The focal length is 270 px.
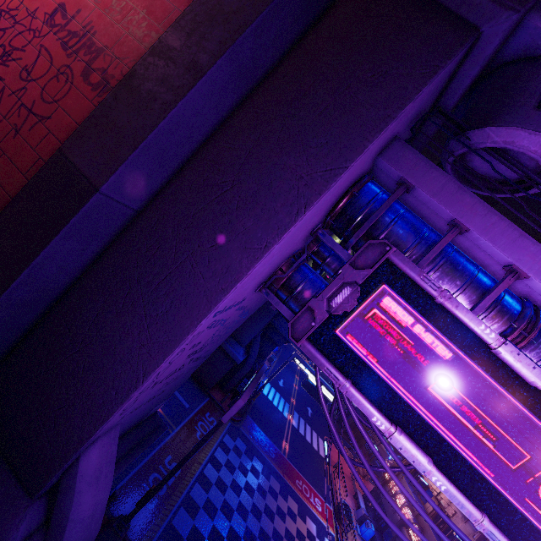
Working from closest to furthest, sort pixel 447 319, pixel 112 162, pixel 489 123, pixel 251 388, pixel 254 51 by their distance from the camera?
pixel 112 162 < pixel 254 51 < pixel 447 319 < pixel 489 123 < pixel 251 388

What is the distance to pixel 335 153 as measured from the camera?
17.9 feet

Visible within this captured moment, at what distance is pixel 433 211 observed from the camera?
6.65 m

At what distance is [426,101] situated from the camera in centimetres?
625

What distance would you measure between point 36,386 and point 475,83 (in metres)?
13.0

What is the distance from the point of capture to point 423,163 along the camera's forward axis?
6.27 m

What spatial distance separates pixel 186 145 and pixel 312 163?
2.61m

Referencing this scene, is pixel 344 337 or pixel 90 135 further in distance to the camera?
pixel 344 337

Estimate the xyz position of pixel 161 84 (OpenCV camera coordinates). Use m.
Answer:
(-1.94, -3.32, 4.82)

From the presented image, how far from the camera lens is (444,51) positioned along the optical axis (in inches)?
210

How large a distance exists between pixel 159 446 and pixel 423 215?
17.1 meters

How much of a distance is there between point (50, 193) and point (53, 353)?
343 centimetres

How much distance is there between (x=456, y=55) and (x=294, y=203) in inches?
167

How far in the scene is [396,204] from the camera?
675 centimetres

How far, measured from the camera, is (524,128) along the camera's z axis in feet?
18.3

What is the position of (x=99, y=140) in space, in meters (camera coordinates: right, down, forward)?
(-3.09, -2.35, 4.89)

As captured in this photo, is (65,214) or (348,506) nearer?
(65,214)

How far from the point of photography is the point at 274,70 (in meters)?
5.82

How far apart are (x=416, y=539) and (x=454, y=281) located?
23.9 m

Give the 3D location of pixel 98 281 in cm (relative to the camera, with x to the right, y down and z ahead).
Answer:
(-377, 23, 593)

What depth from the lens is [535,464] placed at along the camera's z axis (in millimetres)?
5281

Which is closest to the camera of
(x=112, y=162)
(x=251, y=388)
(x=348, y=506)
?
(x=112, y=162)
